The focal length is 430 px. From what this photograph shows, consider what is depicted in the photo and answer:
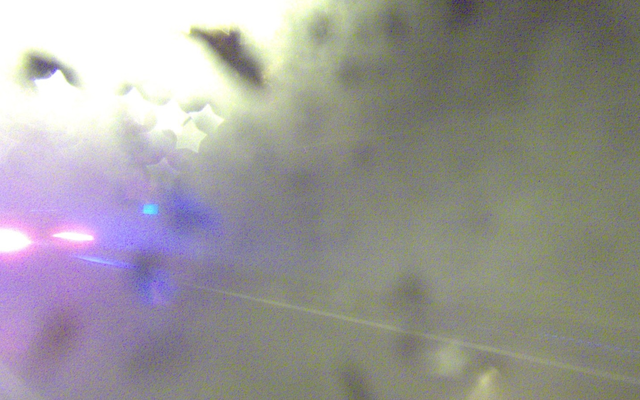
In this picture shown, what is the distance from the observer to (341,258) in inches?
308

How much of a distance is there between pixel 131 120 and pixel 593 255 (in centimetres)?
1263

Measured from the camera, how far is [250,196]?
32.5 feet

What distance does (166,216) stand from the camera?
12.7 metres

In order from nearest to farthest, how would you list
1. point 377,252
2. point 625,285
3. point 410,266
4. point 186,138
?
point 625,285
point 410,266
point 377,252
point 186,138

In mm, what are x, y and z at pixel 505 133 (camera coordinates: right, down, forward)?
(2596, -899, 5944)

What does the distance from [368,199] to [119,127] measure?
32.5 ft

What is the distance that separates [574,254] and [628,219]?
70 cm

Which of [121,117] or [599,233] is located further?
[121,117]

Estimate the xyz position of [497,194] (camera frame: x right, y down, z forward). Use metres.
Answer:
(2.53, -0.08, 6.04)

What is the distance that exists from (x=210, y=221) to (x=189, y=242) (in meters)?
1.06

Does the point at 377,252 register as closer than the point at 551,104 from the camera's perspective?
No

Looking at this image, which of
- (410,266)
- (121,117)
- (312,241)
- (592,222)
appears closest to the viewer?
(592,222)

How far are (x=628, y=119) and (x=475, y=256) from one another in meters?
2.51

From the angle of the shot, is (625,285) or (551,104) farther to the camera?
(551,104)

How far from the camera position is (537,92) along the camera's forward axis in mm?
5606

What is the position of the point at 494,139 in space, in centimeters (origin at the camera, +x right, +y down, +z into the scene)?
(249, -84, 607)

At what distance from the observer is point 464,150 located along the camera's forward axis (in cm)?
636

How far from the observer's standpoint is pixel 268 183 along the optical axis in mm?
9570

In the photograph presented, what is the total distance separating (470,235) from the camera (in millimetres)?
6212

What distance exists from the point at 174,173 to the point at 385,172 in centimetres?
708

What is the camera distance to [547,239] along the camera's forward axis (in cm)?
550

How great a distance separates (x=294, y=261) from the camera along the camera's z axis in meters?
8.73
